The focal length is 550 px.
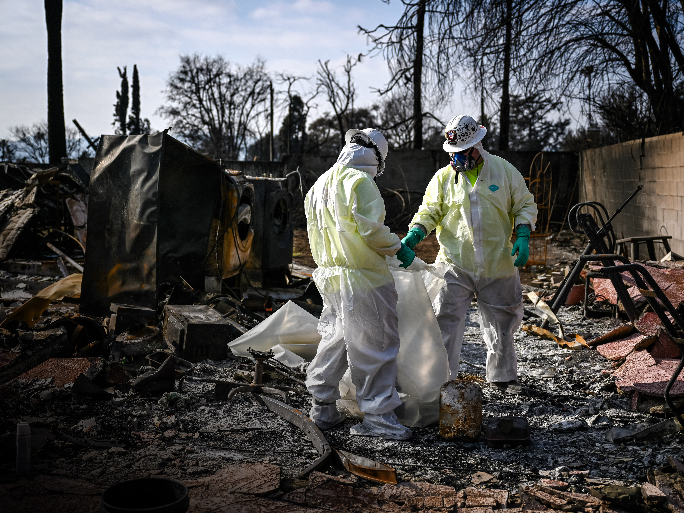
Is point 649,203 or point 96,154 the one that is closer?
point 96,154

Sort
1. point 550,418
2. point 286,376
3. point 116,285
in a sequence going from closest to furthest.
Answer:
point 550,418, point 286,376, point 116,285

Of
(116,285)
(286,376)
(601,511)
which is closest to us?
(601,511)

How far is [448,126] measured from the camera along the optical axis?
12.8 feet

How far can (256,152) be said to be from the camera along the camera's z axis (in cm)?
3419

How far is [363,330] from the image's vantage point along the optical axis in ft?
10.3

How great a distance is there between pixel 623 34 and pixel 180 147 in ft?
23.5

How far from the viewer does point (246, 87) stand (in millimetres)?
31688

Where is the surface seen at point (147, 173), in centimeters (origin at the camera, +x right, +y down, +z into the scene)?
(-196, -84, 558)

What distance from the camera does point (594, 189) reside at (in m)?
12.5

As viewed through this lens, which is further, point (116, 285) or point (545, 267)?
point (545, 267)

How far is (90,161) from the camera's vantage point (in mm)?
15650

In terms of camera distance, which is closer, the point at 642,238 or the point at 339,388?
the point at 339,388

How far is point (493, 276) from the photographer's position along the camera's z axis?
12.6 feet

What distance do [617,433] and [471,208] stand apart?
1.66 m

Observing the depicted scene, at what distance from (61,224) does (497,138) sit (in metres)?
24.0

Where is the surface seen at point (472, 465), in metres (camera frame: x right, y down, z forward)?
(0.69, 1.10, 2.89)

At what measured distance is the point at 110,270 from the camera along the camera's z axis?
18.7 feet

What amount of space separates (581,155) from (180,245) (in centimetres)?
1112

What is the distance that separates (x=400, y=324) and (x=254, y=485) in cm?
143

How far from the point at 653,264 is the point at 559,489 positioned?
15.1ft

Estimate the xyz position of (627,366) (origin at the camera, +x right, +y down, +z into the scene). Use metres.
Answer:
(2.19, 0.85, 4.21)

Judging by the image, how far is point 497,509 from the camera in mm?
2442
